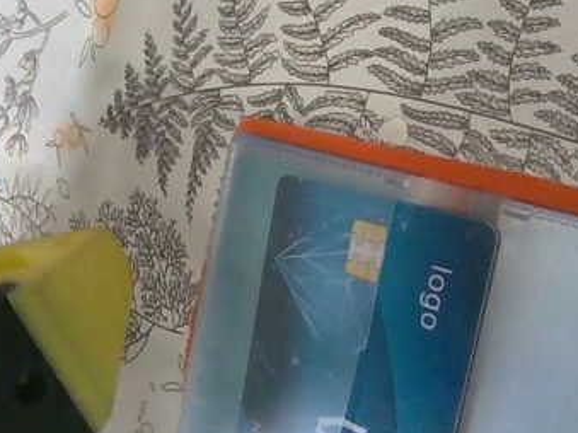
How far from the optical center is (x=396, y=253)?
0.410ft

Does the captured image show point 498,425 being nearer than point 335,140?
Yes

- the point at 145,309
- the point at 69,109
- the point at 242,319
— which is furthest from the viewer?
the point at 69,109

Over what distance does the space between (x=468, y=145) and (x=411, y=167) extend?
12mm

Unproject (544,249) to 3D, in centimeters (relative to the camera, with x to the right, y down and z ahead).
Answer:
(4.2, 0.5, 10.6)

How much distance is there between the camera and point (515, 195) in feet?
0.366

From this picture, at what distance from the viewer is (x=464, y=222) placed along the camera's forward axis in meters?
0.115

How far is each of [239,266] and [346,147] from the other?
3.9cm

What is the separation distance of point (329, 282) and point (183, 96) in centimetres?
7.7

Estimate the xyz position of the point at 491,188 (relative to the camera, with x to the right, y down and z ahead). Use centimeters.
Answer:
(3.6, -0.5, 11.5)

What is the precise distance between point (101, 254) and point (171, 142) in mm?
56

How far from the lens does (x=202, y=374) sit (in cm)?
16.7

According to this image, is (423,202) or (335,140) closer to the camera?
(423,202)

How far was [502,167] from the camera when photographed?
4.82 inches

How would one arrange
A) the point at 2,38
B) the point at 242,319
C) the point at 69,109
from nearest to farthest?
1. the point at 242,319
2. the point at 69,109
3. the point at 2,38

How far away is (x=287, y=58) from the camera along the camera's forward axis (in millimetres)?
161

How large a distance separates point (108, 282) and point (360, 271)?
53 mm

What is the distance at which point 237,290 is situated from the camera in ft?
0.512

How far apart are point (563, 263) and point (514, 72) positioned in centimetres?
3.9

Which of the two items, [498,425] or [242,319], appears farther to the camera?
[242,319]

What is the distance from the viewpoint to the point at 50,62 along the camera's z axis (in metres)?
0.234

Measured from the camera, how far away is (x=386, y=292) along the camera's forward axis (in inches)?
4.97

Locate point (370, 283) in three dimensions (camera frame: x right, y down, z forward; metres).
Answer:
(0.016, 0.013, 0.129)
